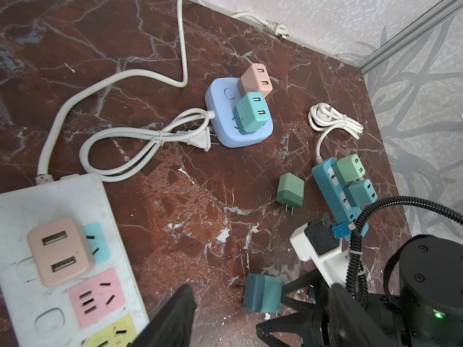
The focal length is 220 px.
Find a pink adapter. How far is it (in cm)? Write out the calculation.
Location: (60, 251)
Edges: (50, 222), (70, 280)
Size in pixels = √((70 - 50)² + (280 - 222)²) = 61 px
True size ≈ 4.1 cm
Distance = focal length · true size / size in pixels = 220 · 4.1 / 61 = 14.8 cm
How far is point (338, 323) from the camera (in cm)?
8.3
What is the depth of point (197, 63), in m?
0.343
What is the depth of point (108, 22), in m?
0.280
